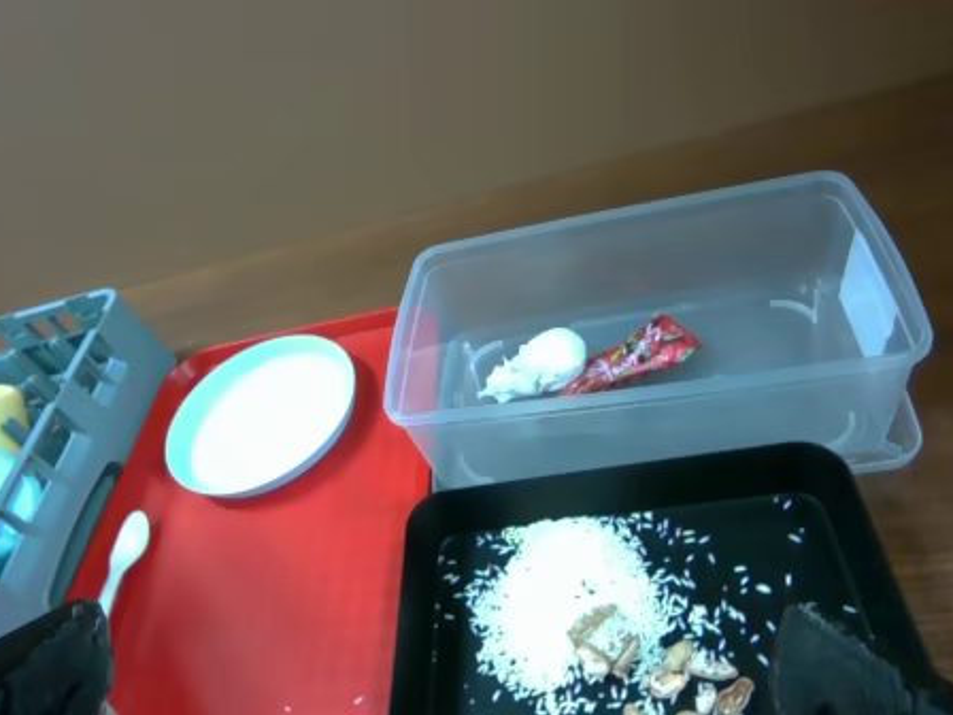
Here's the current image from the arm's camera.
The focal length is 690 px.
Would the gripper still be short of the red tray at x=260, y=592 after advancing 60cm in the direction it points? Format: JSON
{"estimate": false}
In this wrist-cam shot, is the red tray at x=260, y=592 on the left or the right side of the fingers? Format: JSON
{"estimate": "left"}
